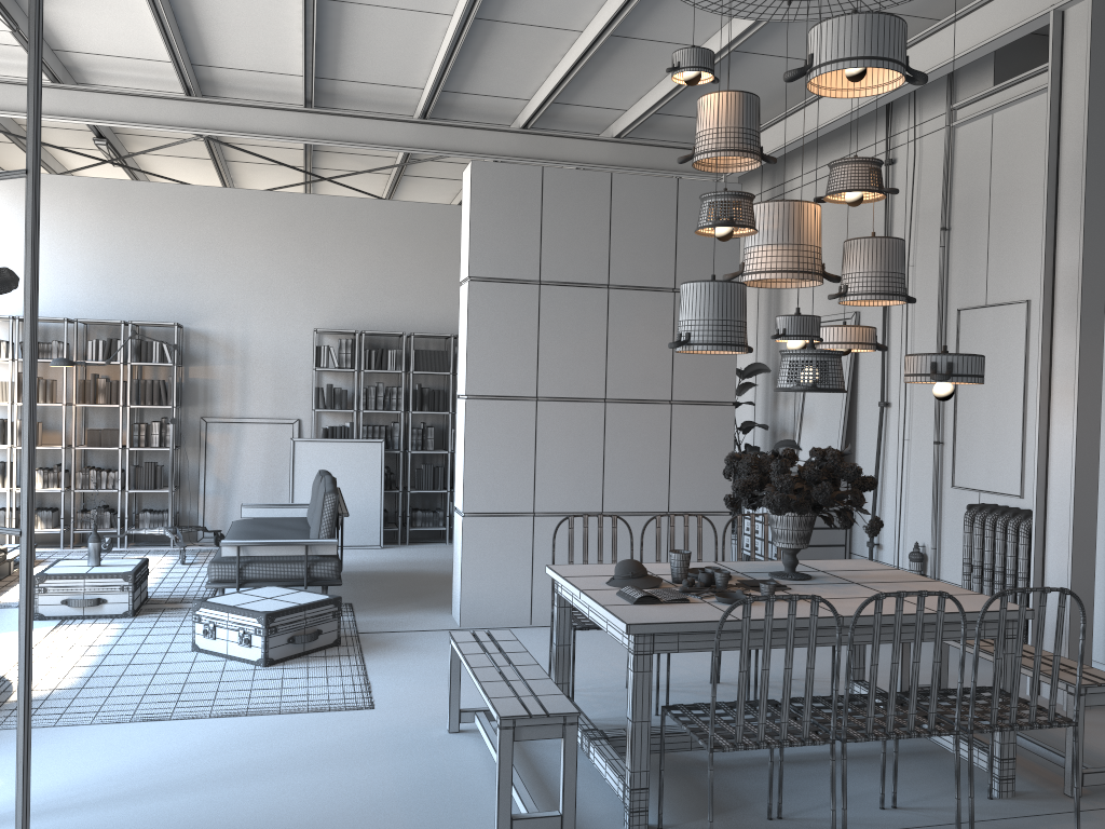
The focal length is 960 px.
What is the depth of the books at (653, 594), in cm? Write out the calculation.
Edge pixels: (617, 594), (685, 595)
Physical size ≈ 28.5 cm
Size in the image = √((685 − 617)² + (595 − 594)²) = 68 px
Distance from the camera = focal length × physical size / size in the image = 960 × 28.5 / 68 = 402.4 cm
